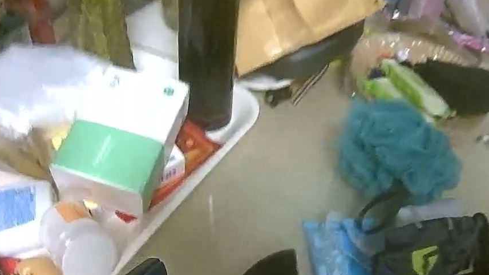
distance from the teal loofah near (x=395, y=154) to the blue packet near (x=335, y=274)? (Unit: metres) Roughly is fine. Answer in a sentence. The segment joining the teal loofah and the blue packet has a length of 0.13 metres.
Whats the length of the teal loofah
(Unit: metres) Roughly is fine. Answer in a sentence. The longest side of the teal loofah is approximately 0.13 metres.
